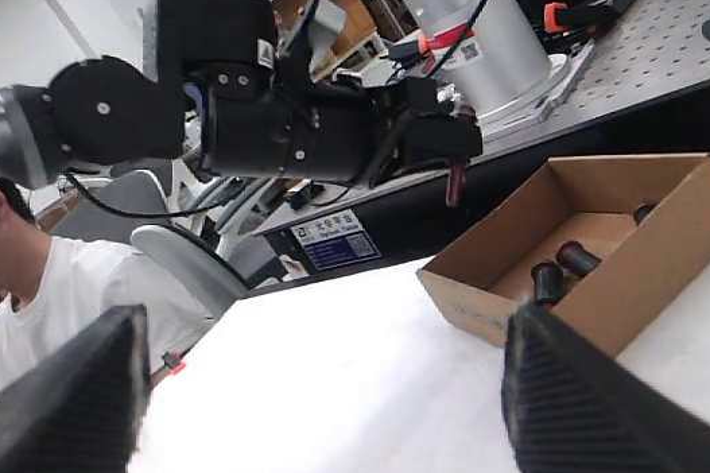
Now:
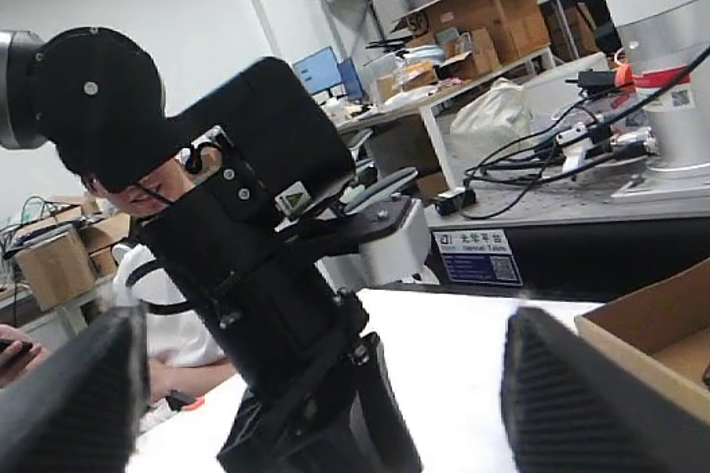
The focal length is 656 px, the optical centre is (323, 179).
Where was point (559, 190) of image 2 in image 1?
hidden
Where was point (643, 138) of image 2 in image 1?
[450, 94]
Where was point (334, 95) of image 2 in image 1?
hidden
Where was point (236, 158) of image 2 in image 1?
moved
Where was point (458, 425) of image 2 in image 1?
[336, 405]
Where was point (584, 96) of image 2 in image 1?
[397, 68]
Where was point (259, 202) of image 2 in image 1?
moved
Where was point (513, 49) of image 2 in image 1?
[344, 39]
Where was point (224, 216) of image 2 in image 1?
moved
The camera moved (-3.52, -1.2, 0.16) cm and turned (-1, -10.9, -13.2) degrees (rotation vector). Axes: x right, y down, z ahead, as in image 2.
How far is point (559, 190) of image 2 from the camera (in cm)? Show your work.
Match in image 1: hidden, so can't triangulate
Estimated depth ≈ 73.0 cm
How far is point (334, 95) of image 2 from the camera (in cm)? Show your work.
Match in image 1: hidden, so can't triangulate
Estimated depth ≈ 446.8 cm
